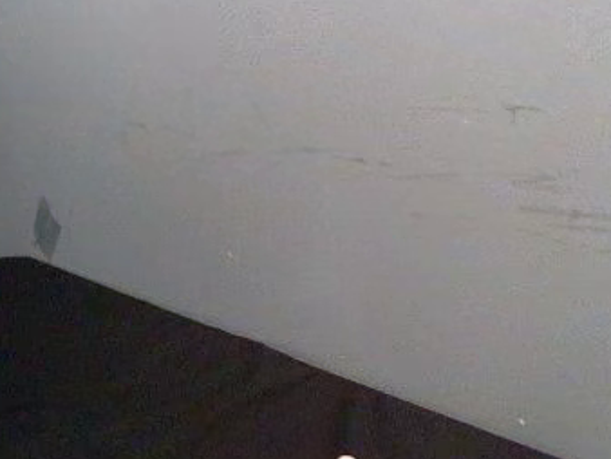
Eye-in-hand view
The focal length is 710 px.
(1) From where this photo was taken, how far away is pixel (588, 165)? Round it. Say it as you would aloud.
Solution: forty centimetres
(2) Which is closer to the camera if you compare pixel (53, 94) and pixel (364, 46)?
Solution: pixel (364, 46)
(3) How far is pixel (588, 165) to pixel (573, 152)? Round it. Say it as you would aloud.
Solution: one centimetre
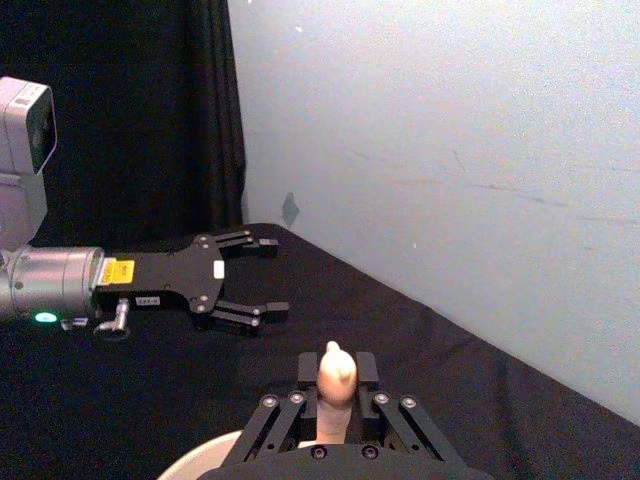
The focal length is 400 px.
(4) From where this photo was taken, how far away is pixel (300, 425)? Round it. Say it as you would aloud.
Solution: thirteen centimetres
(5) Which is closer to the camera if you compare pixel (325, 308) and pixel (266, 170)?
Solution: pixel (325, 308)
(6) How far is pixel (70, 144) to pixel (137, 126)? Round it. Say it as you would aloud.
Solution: fourteen centimetres
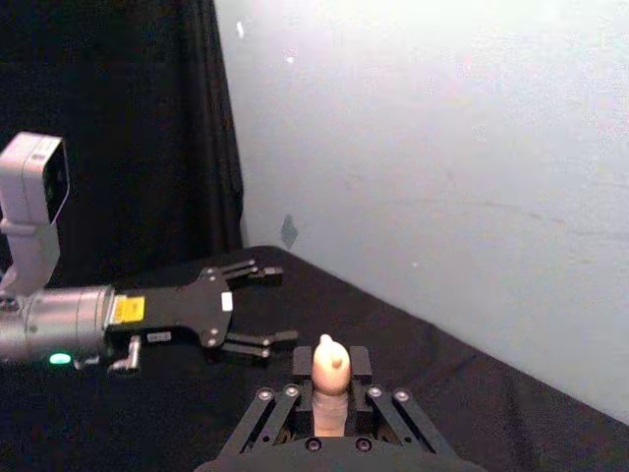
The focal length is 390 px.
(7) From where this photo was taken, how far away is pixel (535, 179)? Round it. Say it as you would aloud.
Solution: thirty-eight centimetres
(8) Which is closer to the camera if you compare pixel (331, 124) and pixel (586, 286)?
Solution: pixel (586, 286)
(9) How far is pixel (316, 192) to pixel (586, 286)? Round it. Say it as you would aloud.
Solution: forty-three centimetres
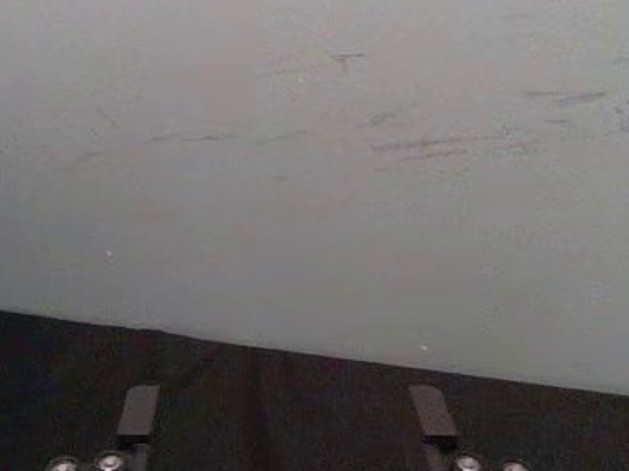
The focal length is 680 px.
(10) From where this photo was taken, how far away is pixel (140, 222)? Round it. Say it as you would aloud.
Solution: fifty-seven centimetres
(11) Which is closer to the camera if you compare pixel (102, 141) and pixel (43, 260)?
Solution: pixel (102, 141)
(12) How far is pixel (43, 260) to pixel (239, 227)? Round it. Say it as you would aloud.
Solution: twenty-six centimetres
